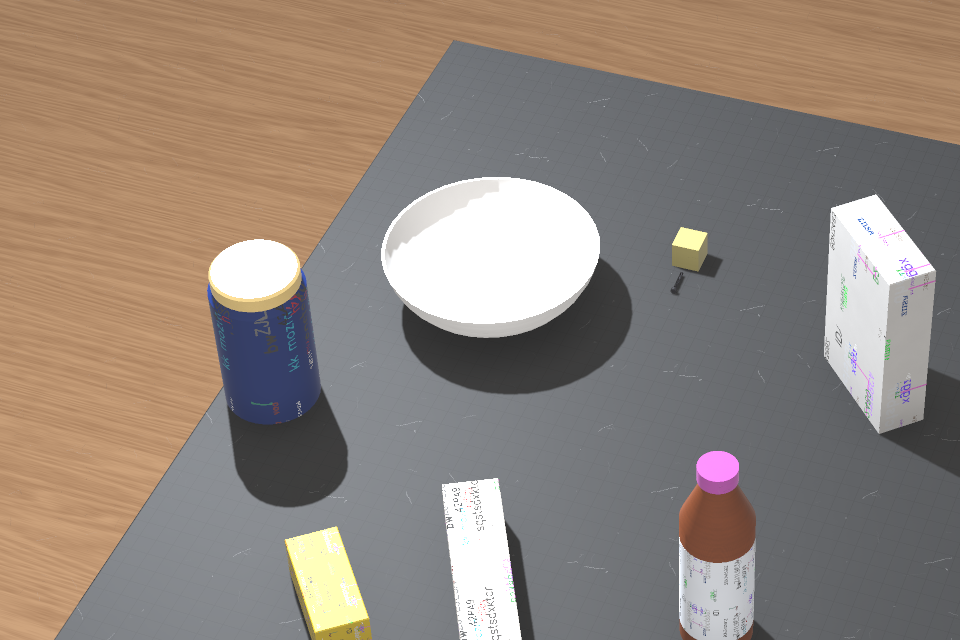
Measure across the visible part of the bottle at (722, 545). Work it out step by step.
Actual span ≈ 5.4 cm
Opposite edges: (679, 545), (754, 545)
Apparent span = 754 − 679 = 75 px
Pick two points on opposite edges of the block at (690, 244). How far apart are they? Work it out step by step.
Actual span ≈ 3.4 cm
Opposite edges: (685, 268), (693, 230)
Apparent span = √((693 − 685)² + (268 − 230)²) = 39 px
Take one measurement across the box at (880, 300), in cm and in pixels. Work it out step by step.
Actual span ≈ 18.4 cm
Opposite edges: (874, 427), (885, 206)
Apparent span = √((885 − 874)² + (427 − 206)²) = 221 px
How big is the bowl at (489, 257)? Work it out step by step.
Actual span ≈ 18.4 cm
Opposite edges: (381, 257), (597, 257)
Apparent span = 597 − 381 = 216 px
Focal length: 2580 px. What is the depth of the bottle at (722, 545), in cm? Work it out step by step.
Distance = focal length × actual span ÷ apparent span = 2580 × 5.4 ÷ 75 = 185.8 cm
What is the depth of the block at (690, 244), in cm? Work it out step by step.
Distance = focal length × actual span ÷ apparent span = 2580 × 3.4 ÷ 39 = 224.9 cm
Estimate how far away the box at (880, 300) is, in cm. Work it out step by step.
Distance = focal length × actual span ÷ apparent span = 2580 × 18.4 ÷ 221 = 214.8 cm
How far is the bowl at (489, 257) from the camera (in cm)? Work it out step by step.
Distance = focal length × actual span ÷ apparent span = 2580 × 18.4 ÷ 216 = 219.8 cm
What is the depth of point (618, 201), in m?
2.307
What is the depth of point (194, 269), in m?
3.693
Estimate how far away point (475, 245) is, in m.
2.260
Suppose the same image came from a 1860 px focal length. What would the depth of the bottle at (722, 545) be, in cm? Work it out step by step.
Distance = focal length × actual span ÷ apparent span = 1860 × 5.4 ÷ 75 = 133.9 cm
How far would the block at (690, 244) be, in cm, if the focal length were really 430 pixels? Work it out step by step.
Distance = focal length × actual span ÷ apparent span = 430 × 3.4 ÷ 39 = 37.5 cm
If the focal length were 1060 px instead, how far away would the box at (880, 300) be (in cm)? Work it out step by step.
Distance = focal length × actual span ÷ apparent span = 1060 × 18.4 ÷ 221 = 88.3 cm
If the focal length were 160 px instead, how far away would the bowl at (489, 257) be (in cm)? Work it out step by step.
Distance = focal length × actual span ÷ apparent span = 160 × 18.4 ÷ 216 = 13.6 cm
